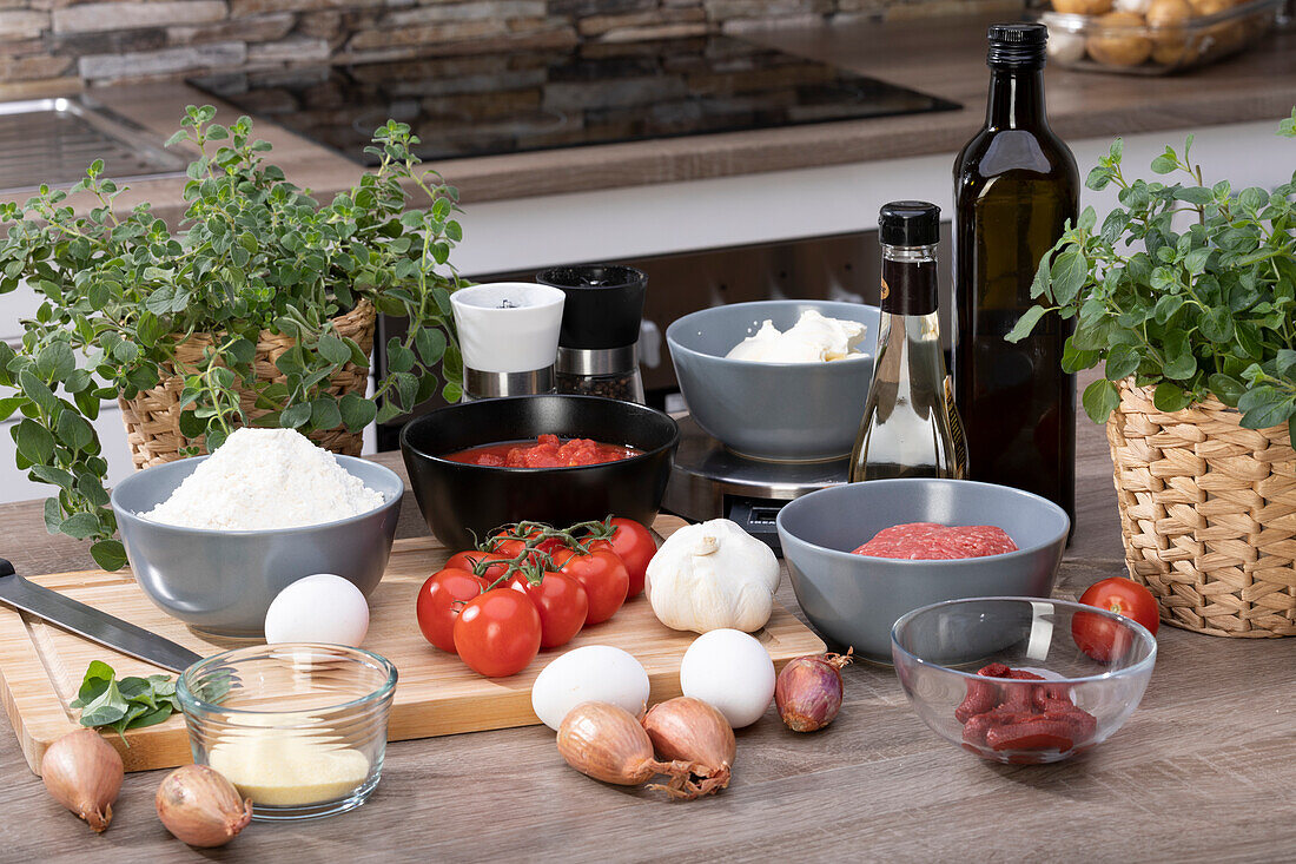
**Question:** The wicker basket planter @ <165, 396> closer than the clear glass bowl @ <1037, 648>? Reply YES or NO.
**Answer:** NO.

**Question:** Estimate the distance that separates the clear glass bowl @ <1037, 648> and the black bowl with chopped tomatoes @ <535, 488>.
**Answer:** 30 centimeters.

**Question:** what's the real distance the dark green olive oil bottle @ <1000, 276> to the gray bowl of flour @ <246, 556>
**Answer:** 45 centimeters.

